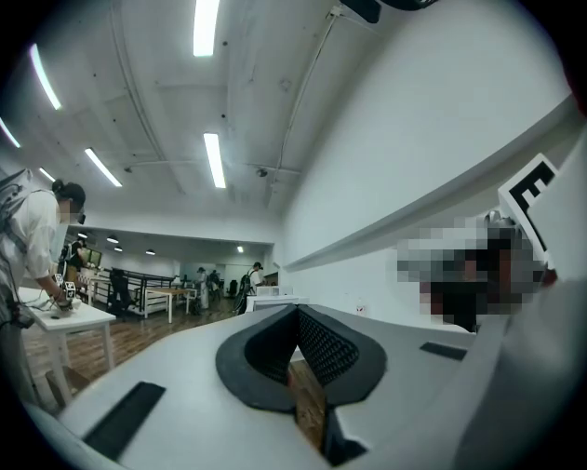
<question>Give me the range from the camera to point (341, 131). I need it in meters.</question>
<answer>1.263</answer>
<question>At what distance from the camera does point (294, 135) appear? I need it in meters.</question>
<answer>1.866</answer>
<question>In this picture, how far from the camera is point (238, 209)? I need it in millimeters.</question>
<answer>3583</answer>
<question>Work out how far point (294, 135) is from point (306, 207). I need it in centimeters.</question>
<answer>112.4</answer>
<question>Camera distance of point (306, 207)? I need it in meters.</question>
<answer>2.105</answer>
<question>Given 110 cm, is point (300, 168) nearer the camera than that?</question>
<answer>no</answer>
